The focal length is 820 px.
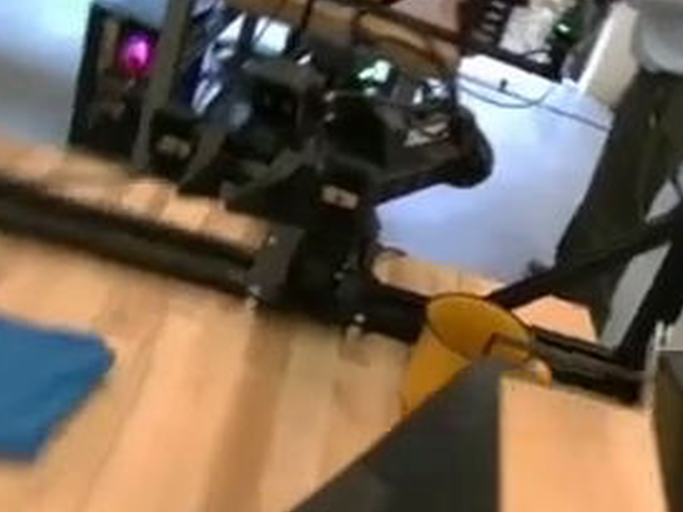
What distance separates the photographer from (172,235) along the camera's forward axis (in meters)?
0.915

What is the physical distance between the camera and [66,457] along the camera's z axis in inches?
25.21

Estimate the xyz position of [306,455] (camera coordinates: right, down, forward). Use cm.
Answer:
(-2.6, 16.7, 70.4)

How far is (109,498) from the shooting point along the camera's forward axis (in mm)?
618

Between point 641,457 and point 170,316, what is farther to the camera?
point 170,316

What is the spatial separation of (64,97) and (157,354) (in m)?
2.505

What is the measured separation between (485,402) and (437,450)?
14 millimetres

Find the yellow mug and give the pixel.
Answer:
(467, 341)

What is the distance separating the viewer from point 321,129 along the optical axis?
26.69 inches

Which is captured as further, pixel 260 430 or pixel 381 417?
pixel 381 417

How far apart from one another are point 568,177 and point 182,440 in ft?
10.782

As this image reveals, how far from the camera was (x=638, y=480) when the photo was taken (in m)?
0.545

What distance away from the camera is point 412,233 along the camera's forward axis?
2800 millimetres

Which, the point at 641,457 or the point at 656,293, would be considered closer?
the point at 641,457

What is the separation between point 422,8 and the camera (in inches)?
86.89

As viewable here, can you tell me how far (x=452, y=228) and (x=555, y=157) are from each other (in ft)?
4.128

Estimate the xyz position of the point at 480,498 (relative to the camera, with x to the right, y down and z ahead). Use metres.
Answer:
(0.014, 0.024, 0.079)

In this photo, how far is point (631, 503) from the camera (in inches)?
20.68
